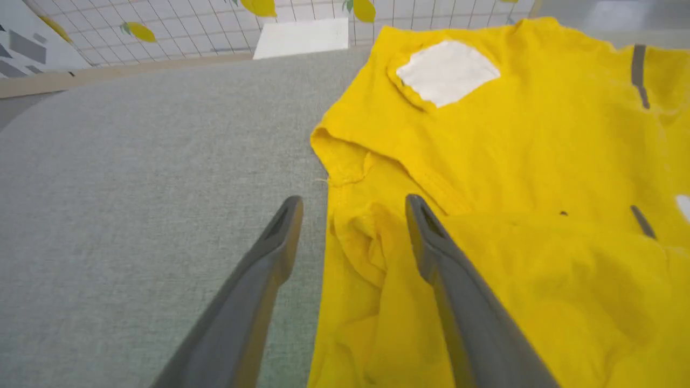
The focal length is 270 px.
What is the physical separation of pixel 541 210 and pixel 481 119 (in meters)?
0.066

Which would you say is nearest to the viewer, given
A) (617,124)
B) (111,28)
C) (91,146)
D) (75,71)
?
(617,124)

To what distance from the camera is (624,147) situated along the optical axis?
151mm

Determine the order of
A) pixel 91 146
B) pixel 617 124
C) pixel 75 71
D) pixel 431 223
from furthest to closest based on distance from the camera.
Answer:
pixel 75 71 → pixel 91 146 → pixel 617 124 → pixel 431 223

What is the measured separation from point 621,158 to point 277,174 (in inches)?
8.14

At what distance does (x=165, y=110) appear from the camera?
216mm

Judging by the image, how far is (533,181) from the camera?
14.6cm

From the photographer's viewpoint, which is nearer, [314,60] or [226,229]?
[226,229]

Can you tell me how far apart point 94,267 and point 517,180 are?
248 millimetres

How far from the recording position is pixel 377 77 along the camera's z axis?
0.656 ft

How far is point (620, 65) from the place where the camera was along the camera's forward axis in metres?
0.185

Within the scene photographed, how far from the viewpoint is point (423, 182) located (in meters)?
0.149

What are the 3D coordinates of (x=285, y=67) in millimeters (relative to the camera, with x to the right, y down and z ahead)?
(-51, -105, 234)

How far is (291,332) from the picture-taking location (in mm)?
119

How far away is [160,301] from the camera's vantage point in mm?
133

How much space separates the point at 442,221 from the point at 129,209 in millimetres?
189

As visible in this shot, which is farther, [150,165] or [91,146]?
[91,146]

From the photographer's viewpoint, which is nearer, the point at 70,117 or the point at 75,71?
the point at 70,117

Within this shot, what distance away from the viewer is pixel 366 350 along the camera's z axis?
0.362 ft

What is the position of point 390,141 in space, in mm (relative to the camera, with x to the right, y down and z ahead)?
(29, -27, 164)

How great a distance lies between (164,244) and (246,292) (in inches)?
4.48

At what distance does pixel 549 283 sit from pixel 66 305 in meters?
0.246

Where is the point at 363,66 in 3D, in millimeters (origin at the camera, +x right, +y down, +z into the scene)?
(17, -99, 220)
